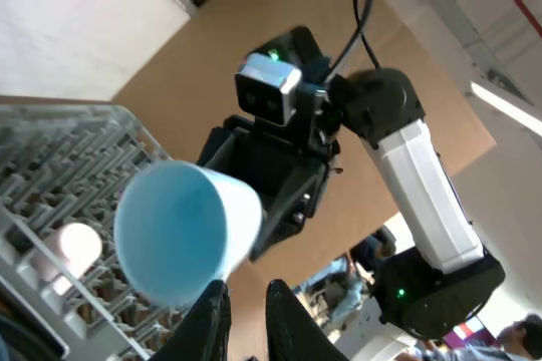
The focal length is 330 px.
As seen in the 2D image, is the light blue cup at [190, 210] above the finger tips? Yes
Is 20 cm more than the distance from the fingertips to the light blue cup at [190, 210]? Yes
